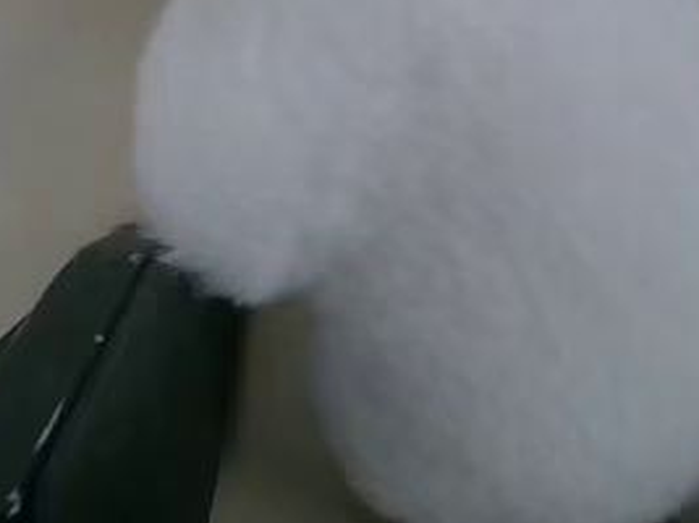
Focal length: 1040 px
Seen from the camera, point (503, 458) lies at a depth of 3.2 in.
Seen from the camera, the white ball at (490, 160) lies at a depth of 3.1 in.
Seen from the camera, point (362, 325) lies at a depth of 3.3 in.
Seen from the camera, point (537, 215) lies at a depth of 3.1 in.
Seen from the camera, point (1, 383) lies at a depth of 2.8 in.
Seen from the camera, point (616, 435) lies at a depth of 3.1 in.
